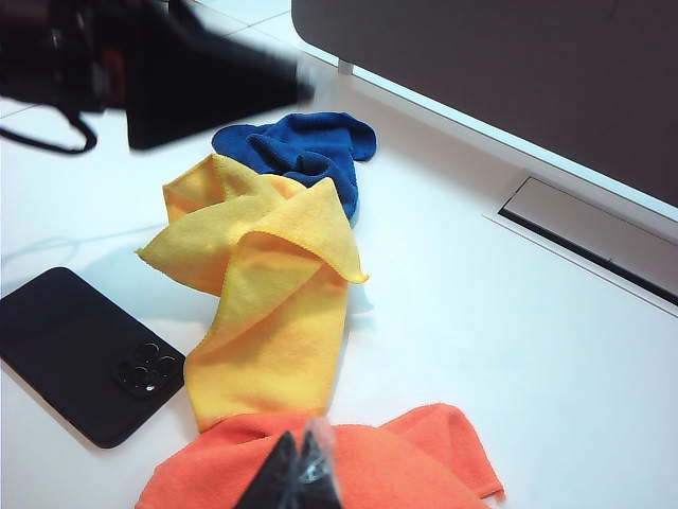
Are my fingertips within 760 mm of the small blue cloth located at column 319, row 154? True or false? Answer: true
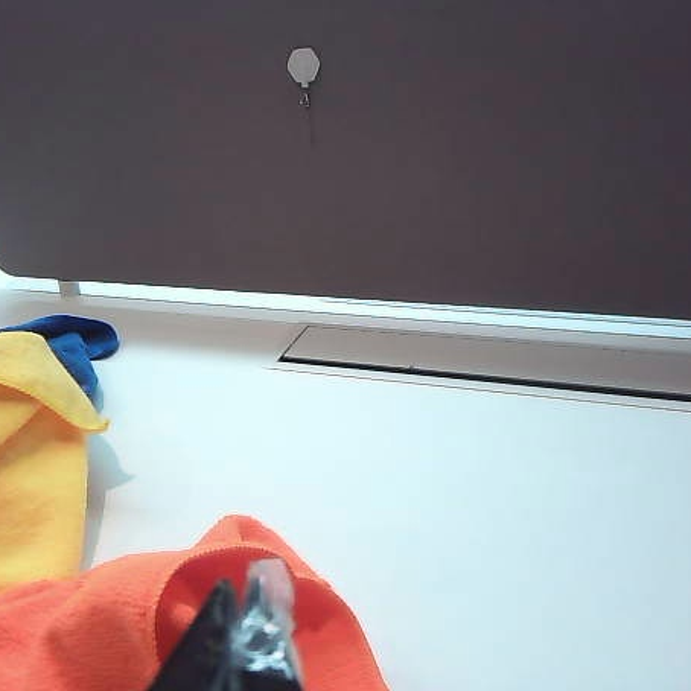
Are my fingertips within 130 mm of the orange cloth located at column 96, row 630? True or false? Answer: false
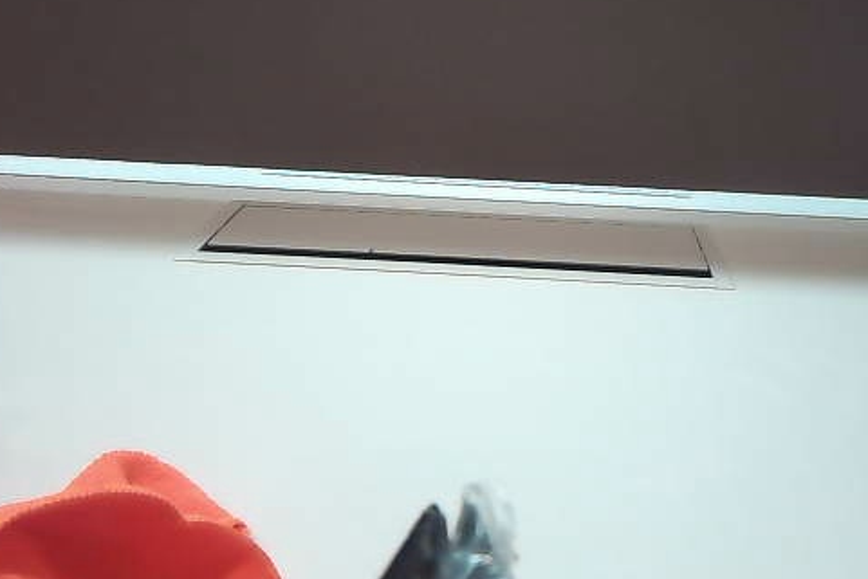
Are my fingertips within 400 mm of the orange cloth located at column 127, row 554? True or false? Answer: true
